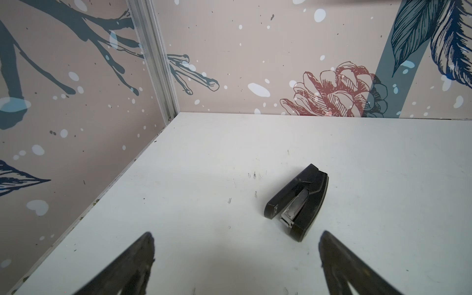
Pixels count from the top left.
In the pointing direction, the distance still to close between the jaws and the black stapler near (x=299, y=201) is 3.7 in.
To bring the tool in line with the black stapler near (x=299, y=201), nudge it right.
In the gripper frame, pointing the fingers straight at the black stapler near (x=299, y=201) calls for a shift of 3.3 in to the right and 2.6 in down.
